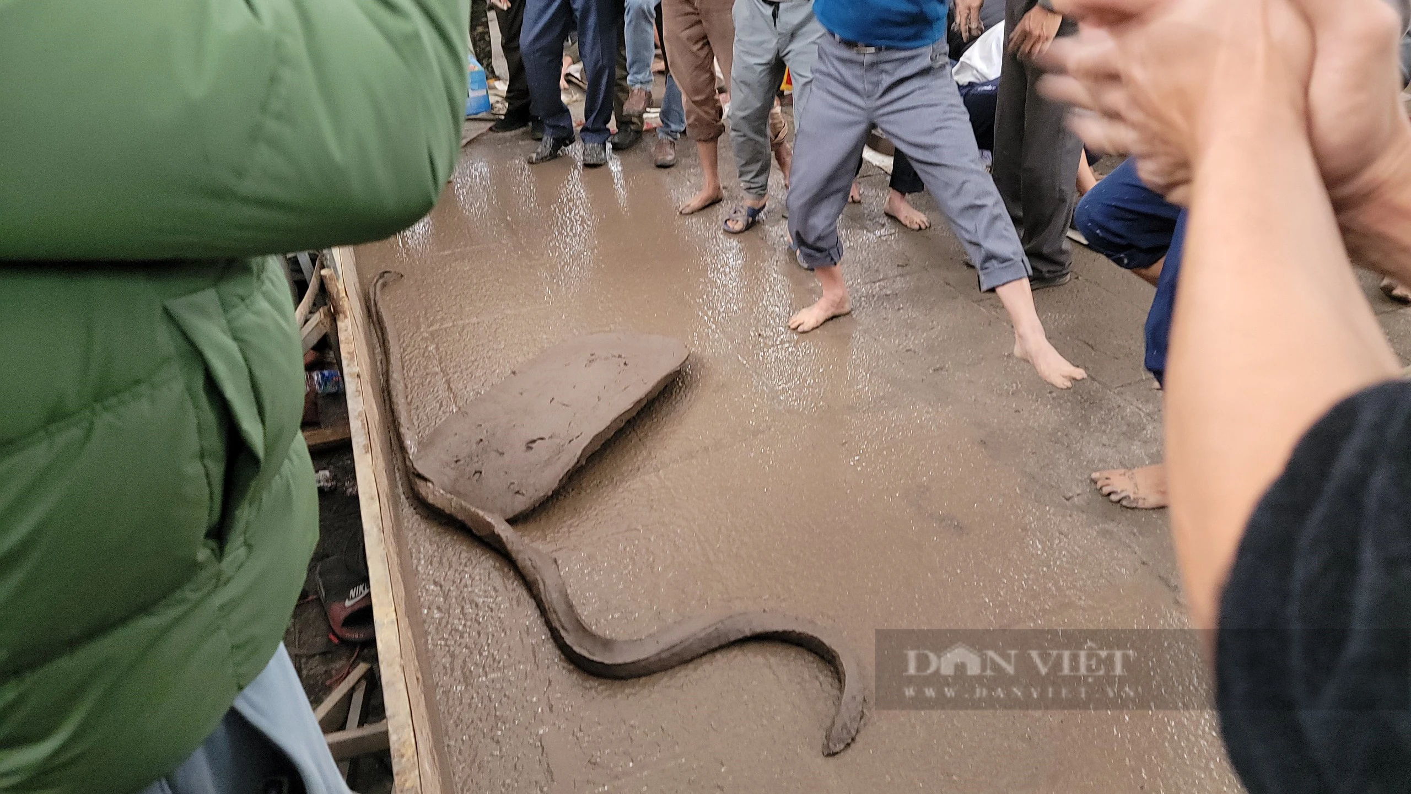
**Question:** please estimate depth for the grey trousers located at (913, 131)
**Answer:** Approximately 8.7 ft

